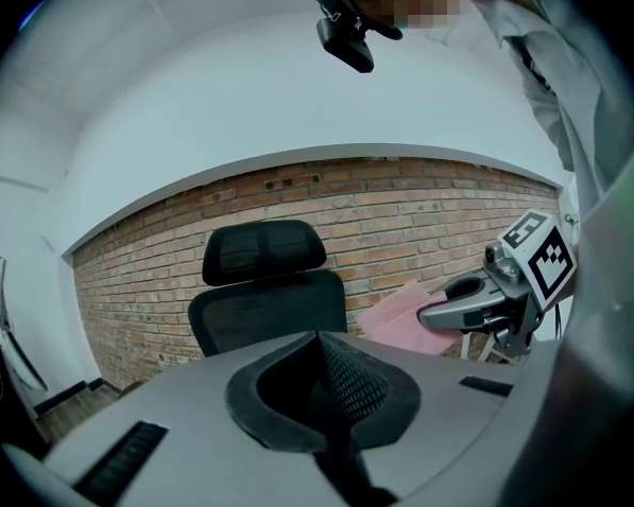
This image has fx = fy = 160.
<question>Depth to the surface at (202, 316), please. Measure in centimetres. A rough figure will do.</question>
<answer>Around 42cm</answer>
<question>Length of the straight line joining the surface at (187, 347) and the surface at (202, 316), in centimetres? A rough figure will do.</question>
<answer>Around 46cm</answer>
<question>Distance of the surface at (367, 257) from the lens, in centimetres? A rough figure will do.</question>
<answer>Around 64cm</answer>
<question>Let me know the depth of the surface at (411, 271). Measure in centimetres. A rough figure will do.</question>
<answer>Around 64cm</answer>
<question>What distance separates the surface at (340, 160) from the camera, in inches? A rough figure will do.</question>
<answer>Around 26in</answer>
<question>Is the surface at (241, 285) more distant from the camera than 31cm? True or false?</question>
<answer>True</answer>
